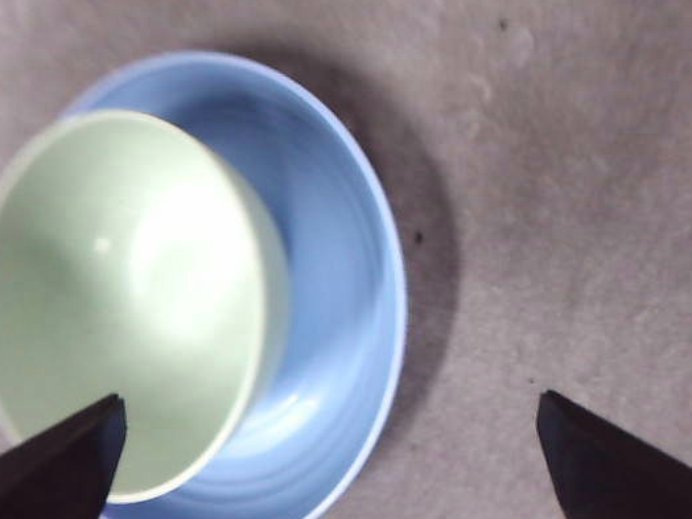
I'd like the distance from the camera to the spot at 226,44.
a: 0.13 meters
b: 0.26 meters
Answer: b: 0.26 meters
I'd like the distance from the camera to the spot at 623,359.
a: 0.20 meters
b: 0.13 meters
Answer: a: 0.20 meters
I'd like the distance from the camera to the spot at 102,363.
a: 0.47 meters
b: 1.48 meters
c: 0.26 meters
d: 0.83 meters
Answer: c: 0.26 meters
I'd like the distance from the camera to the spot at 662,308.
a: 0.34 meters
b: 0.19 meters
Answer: b: 0.19 meters
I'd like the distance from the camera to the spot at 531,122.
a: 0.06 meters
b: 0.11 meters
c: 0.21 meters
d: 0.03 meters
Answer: c: 0.21 meters
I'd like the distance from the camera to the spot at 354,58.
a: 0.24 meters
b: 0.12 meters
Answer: a: 0.24 meters
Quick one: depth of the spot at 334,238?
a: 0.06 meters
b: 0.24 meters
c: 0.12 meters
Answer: b: 0.24 meters
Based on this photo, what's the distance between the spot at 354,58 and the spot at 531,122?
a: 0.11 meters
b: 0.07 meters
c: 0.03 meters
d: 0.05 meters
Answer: b: 0.07 meters
